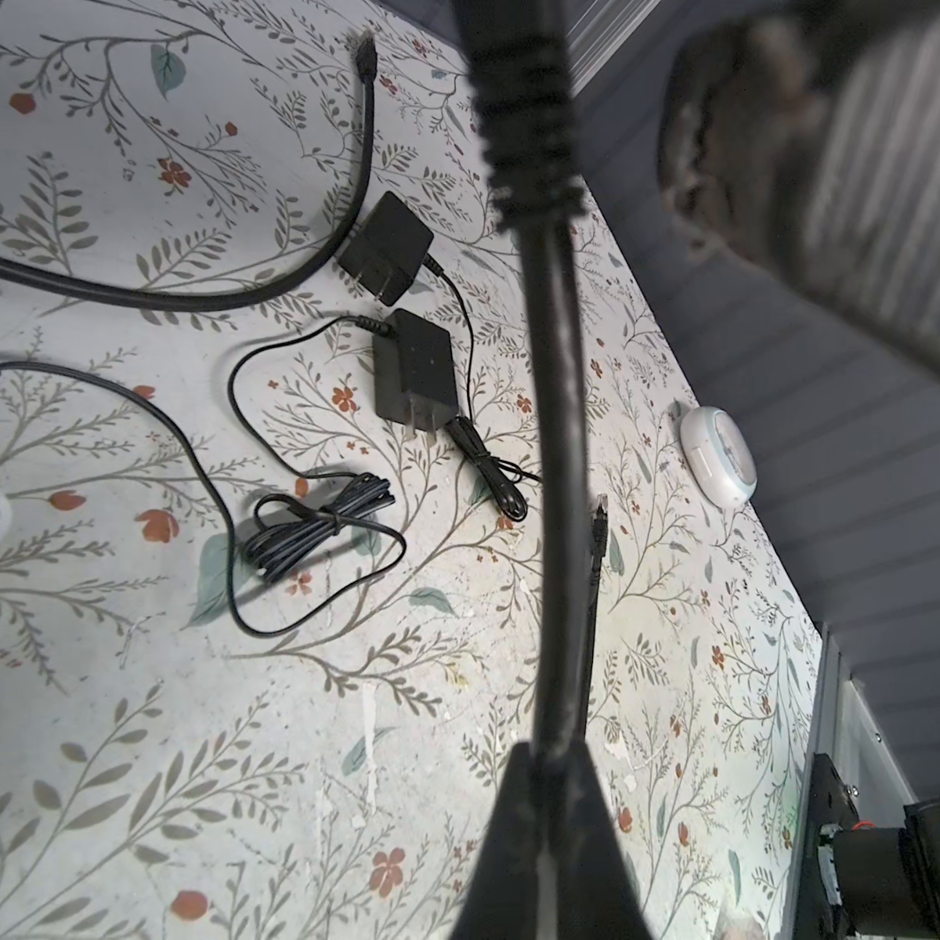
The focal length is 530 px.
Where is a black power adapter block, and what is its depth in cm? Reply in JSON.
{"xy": [412, 357], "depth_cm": 26.2}
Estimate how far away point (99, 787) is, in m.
0.142
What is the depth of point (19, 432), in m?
0.159
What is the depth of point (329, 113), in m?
0.326
